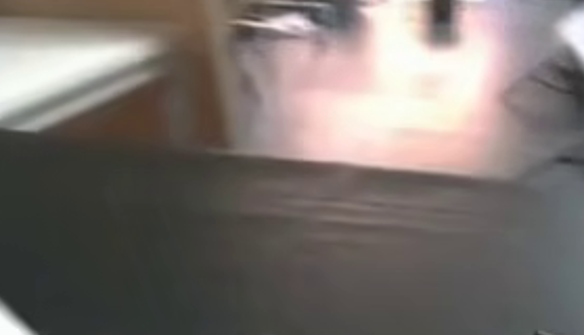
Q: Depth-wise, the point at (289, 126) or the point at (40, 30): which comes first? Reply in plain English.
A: Between the point at (289, 126) and the point at (40, 30), the lens is nearest to the point at (40, 30).
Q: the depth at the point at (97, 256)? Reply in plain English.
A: The distance from the camera to the point at (97, 256) is 0.51 metres.
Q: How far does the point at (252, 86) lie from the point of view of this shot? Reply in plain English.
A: Measured from the camera, the point at (252, 86) is 3.81 metres away.
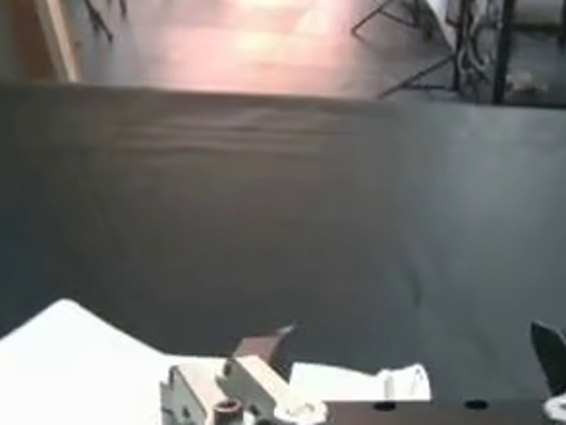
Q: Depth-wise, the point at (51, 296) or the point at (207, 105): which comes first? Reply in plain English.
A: Between the point at (51, 296) and the point at (207, 105), the lens is nearest to the point at (51, 296).
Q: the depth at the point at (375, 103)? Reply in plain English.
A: The distance from the camera to the point at (375, 103) is 0.54 metres.
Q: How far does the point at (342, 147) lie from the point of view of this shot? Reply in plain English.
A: Measured from the camera, the point at (342, 147) is 0.47 metres away.
